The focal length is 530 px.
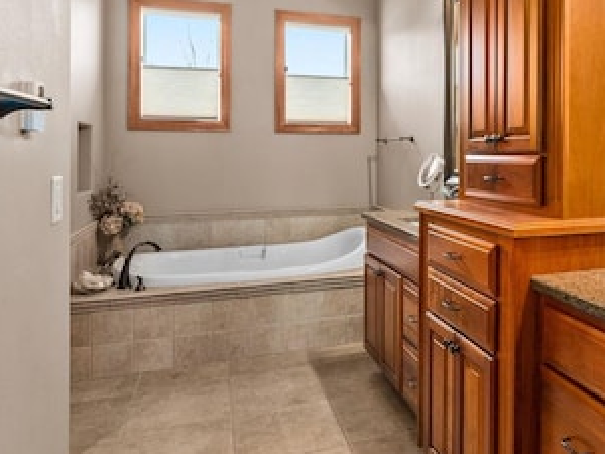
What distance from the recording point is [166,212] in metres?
4.68

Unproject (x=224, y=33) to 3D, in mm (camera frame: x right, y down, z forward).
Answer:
(-617, -1653, 4618)

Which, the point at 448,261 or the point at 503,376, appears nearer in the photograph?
the point at 503,376

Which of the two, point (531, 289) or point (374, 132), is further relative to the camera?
point (374, 132)

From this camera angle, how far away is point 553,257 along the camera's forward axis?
1.40m

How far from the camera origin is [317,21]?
15.5 feet

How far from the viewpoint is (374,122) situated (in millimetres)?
4855

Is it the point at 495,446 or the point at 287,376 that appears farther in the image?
the point at 287,376

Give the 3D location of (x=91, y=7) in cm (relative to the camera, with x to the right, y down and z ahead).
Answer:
(-138, -153, 394)

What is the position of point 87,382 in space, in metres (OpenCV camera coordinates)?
(-1.10, 0.81, 3.39)

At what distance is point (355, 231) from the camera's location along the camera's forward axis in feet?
15.1

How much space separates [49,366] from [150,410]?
59.1 inches

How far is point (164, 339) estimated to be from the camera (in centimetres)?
346

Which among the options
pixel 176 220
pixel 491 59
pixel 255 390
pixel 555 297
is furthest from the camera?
pixel 176 220

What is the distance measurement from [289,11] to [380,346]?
10.3 feet

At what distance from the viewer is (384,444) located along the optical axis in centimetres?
242

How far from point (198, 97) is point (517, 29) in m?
3.50

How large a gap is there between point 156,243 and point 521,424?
11.8 feet

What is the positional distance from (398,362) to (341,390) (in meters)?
0.46

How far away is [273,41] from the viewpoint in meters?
4.69

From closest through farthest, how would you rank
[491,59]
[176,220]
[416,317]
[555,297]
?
[555,297], [491,59], [416,317], [176,220]

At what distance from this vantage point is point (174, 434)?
2.73 meters

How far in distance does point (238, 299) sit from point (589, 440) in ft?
8.25
